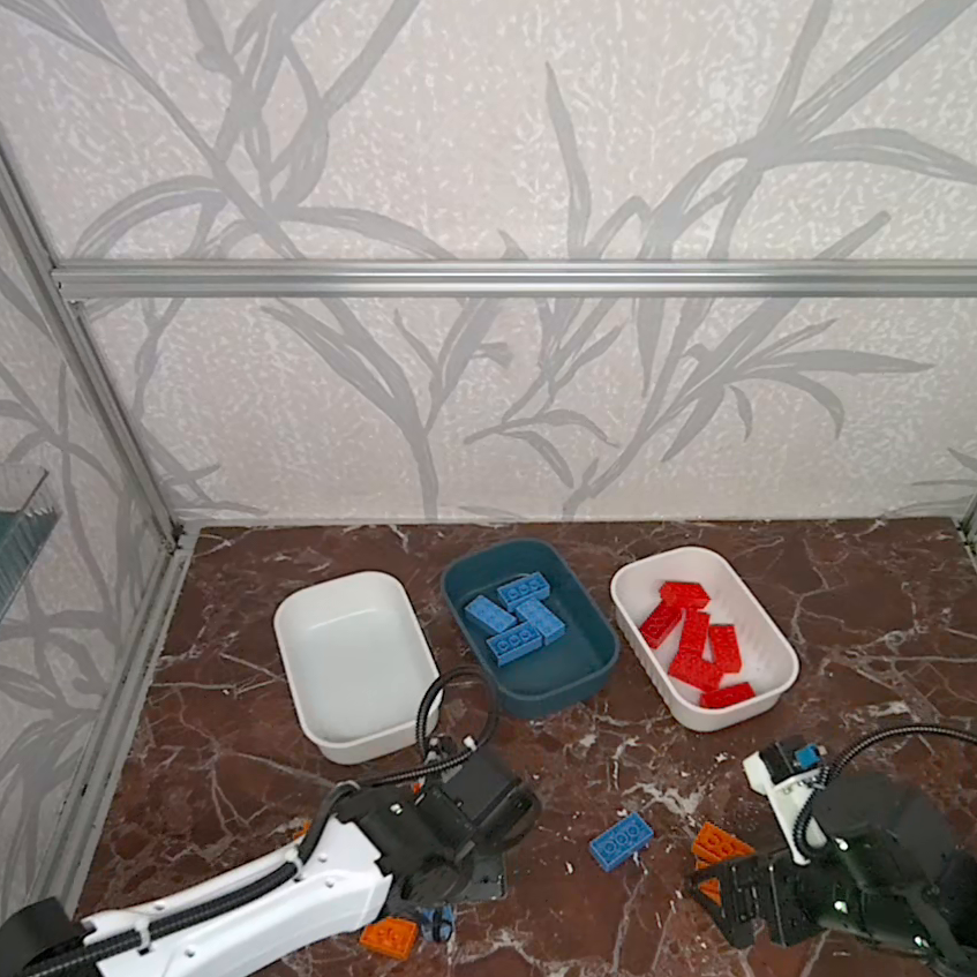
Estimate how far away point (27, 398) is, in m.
0.952
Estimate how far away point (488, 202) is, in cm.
91.9
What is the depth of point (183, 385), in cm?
108.8
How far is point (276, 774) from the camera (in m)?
0.984
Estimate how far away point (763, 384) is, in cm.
110.1
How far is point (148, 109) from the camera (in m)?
0.840
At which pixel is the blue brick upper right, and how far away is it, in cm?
(483, 608), 110.6 cm
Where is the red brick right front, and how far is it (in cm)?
(661, 622), 109.5 cm
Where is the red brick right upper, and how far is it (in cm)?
(727, 652), 107.0 cm
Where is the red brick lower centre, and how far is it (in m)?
(690, 664), 1.055 m
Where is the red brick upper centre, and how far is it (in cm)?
(674, 598), 109.6 cm
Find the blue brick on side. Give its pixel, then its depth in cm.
(532, 586), 112.8 cm
